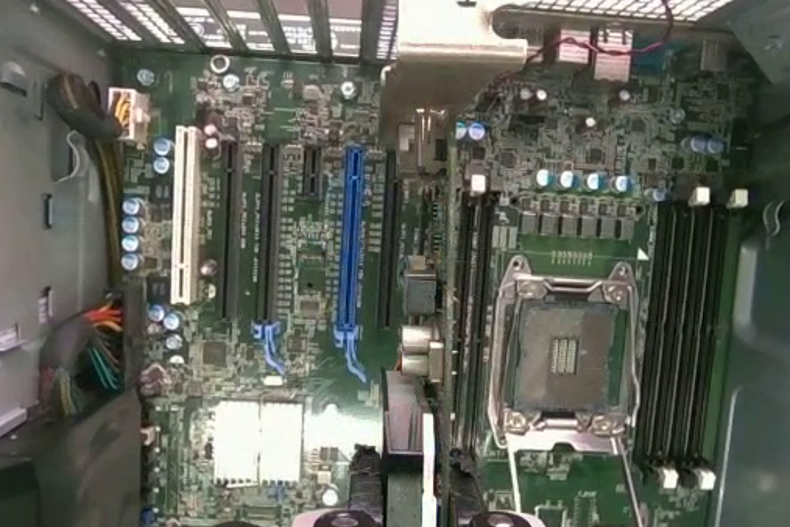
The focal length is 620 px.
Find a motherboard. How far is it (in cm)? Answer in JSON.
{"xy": [301, 267], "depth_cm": 31.3}
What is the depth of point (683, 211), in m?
0.315
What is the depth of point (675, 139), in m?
0.318
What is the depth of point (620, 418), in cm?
32.7
